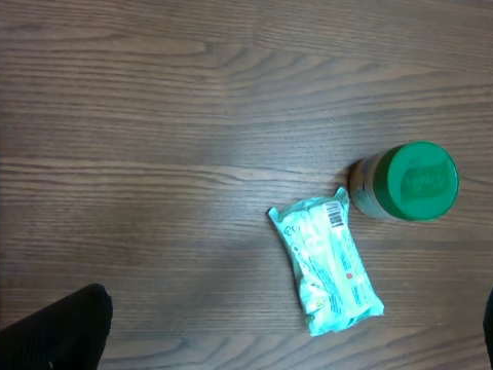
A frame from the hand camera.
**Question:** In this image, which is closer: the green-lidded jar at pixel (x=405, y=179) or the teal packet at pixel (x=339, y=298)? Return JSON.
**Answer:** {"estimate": "green-lidded jar"}

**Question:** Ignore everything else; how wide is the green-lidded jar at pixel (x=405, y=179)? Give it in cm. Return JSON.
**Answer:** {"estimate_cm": 5.9}

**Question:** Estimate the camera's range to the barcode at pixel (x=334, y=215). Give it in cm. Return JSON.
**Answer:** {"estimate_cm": 31.8}

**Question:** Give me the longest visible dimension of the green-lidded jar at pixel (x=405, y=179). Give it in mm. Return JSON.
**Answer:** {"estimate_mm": 96}

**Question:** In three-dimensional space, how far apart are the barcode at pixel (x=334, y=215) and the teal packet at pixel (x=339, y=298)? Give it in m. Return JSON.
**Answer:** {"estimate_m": 0.077}

